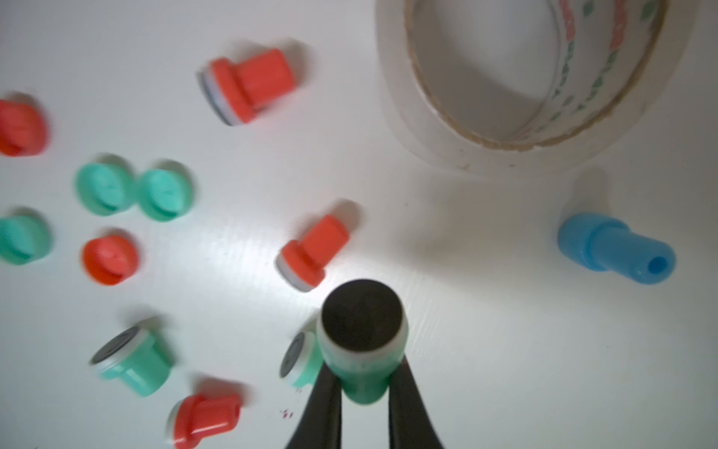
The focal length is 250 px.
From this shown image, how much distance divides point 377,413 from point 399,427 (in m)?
0.12

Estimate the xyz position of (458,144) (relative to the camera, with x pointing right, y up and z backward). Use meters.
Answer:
(0.031, 0.024, -0.084)

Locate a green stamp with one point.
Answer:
(363,337)

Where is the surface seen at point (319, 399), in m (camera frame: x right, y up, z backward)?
(-0.013, -0.046, -0.069)

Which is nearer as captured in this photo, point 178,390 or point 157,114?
point 157,114

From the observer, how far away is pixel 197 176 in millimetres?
133

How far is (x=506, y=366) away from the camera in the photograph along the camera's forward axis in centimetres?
15.6

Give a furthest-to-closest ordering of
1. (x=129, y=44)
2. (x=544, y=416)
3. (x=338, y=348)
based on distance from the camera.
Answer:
(x=544, y=416), (x=129, y=44), (x=338, y=348)

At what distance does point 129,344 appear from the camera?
13.9 centimetres

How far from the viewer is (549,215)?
135 millimetres

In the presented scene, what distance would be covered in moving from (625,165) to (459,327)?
11.8 centimetres

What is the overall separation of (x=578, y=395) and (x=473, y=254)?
11.6cm

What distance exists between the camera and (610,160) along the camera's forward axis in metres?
0.13

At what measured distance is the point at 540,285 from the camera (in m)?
0.14

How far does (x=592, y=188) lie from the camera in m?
0.13

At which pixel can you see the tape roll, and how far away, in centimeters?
(524, 98), 12.2 centimeters

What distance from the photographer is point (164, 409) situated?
168 millimetres

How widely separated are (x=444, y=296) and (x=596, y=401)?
0.12 m

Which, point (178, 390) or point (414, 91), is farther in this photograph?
point (178, 390)
